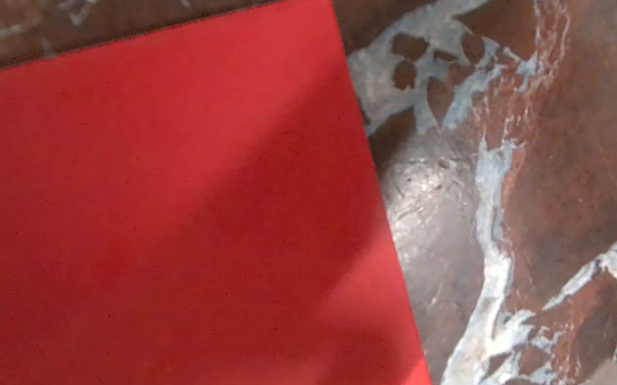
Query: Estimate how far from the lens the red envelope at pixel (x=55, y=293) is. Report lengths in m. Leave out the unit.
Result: 0.090
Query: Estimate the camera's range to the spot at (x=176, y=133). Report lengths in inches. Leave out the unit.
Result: 3.5
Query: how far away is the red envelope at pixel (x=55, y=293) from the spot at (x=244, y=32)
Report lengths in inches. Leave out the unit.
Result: 1.8
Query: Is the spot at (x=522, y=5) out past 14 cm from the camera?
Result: No.
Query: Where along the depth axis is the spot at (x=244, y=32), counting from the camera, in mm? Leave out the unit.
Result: 87
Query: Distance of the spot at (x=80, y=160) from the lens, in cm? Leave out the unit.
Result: 8.7
